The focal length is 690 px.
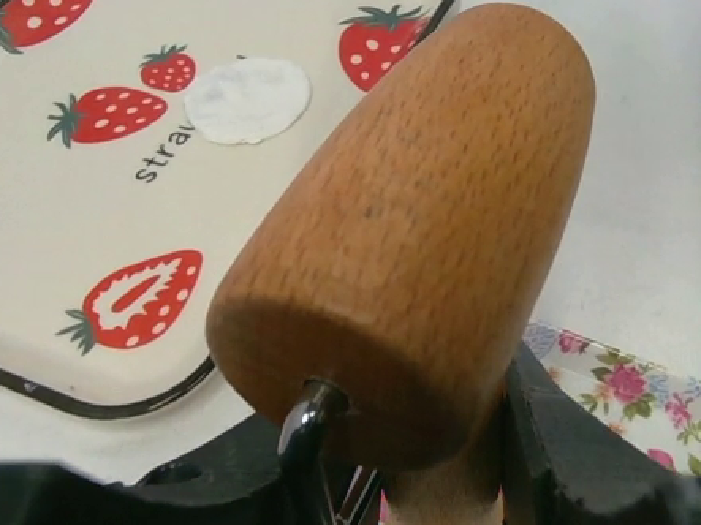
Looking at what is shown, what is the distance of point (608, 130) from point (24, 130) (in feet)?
1.077

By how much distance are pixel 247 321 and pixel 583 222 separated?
11.93 inches

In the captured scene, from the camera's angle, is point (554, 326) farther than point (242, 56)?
No

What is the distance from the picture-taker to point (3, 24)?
1.530 feet

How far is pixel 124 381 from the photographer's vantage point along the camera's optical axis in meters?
0.314

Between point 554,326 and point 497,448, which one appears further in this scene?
point 554,326

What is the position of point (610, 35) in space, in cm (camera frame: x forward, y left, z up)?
(41.8, -16.6, 14.6)

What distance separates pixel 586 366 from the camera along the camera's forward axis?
29.0 cm

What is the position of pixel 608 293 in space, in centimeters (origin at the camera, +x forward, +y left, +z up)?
(31.1, -12.3, -1.5)

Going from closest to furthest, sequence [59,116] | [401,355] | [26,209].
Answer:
[401,355] → [26,209] → [59,116]

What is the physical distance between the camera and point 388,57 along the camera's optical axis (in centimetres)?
42.1

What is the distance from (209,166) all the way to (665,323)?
9.76 inches

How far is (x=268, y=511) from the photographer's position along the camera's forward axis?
0.208 feet

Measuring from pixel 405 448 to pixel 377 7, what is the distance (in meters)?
0.427

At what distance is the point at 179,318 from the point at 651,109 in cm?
27.9

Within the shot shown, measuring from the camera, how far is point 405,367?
2.36 inches

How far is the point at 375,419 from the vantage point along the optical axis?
6.6cm

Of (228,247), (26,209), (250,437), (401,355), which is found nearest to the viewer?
(401,355)

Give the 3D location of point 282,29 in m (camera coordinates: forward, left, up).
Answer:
(0.447, 0.041, 0.148)

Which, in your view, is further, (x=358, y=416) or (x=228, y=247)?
(x=228, y=247)

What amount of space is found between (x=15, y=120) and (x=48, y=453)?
20.8cm

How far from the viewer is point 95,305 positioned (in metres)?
0.340

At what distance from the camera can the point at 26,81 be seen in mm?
443
